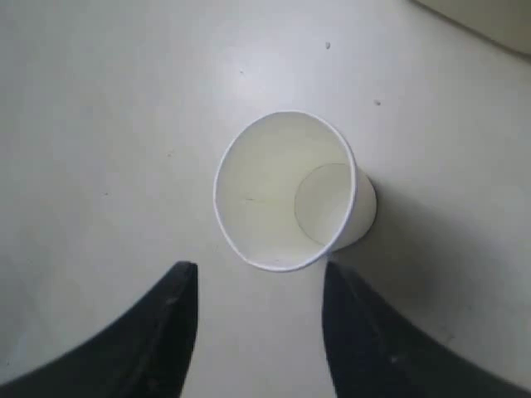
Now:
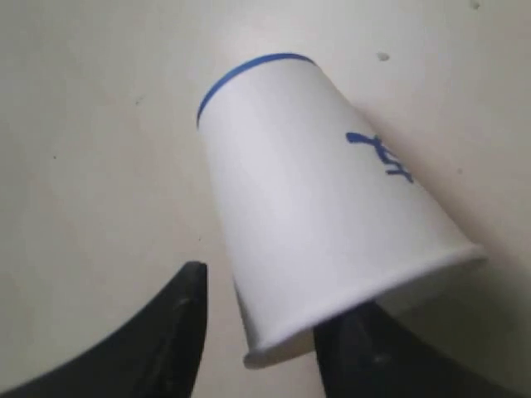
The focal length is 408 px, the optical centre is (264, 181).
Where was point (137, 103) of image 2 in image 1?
[167, 155]
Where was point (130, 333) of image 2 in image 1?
on the gripper
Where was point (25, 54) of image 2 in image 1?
[75, 116]
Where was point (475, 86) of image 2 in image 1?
[382, 149]
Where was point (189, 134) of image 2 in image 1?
[206, 177]
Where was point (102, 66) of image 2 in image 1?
[139, 128]
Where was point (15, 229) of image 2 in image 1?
[73, 248]
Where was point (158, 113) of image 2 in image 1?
[183, 162]
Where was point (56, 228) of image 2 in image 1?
[108, 246]
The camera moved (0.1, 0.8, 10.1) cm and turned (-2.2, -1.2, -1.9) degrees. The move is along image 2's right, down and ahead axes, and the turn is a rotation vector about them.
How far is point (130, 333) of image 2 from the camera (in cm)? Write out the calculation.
Match in image 1: it moves with the camera, so can't triangulate
Estimated depth ≈ 7.8 cm
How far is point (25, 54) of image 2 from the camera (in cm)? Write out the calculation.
Match in image 1: (75, 116)
Lens distortion: small
Corrected for the turn = (75, 116) rotated by (2.2, 1.2, 1.9) degrees = (86, 94)
Shift in x = 86 − 25 = 61 px
Pixels from centre = 86 − 264 = -178 px
Depth = (focal length × move right − pixels from centre × move ahead) / shift = (408 × 0.1 − (-178) × 10.1) / 61 = (40.8 − (-1797.8)) / 61 = 1838.6 / 61 = 30.1 cm
